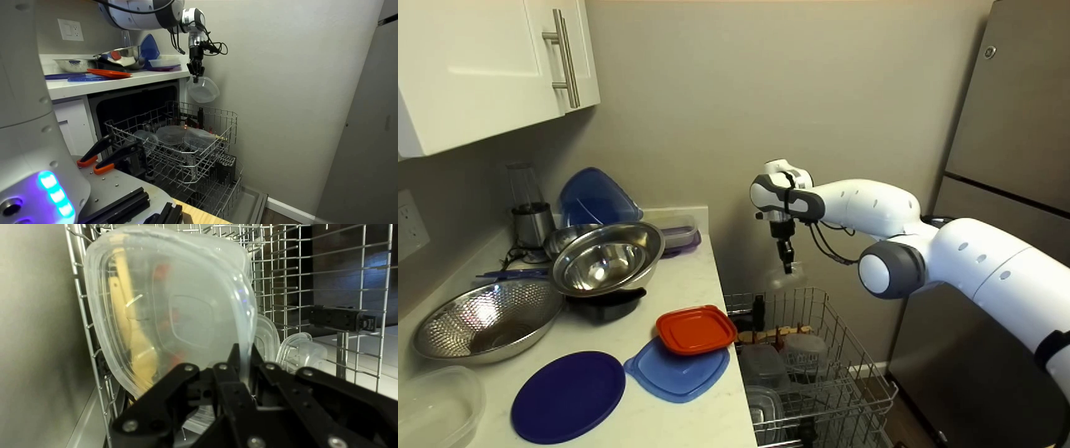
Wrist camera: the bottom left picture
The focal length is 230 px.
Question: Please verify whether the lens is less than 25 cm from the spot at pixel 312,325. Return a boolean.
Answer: False

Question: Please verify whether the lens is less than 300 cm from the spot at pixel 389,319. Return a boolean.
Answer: True

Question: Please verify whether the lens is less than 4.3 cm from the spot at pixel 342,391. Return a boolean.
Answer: False

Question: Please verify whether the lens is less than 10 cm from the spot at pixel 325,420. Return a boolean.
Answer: True

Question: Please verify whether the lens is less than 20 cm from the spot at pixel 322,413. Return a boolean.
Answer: True

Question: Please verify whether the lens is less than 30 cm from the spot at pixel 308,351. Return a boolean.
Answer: False

